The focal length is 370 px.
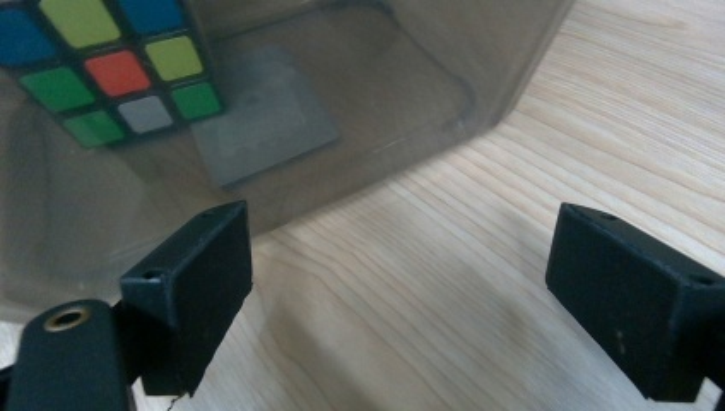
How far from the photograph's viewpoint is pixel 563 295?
3.41 inches

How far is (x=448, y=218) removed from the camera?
0.13m

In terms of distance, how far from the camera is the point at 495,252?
0.12 m

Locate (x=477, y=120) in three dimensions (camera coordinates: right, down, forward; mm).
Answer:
(47, -34, 150)

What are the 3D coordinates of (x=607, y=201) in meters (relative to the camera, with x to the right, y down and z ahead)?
(0.086, -0.001, 0.130)

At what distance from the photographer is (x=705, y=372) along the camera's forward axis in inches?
2.43

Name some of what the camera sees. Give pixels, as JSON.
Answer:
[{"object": "cube", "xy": [110, 69]}, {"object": "box wall", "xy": [411, 103]}]

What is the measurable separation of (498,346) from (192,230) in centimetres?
8.6

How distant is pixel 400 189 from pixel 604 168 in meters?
0.08

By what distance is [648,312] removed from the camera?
65 mm

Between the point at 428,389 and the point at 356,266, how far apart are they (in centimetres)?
4.1

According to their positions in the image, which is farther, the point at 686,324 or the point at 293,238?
the point at 293,238

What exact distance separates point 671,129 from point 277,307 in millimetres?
164

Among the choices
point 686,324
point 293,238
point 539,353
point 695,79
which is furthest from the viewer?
point 695,79

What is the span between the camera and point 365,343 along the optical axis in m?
0.11

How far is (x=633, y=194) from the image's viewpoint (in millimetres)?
131

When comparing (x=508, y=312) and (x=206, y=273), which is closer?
(x=206, y=273)

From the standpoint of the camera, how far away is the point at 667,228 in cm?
12.3
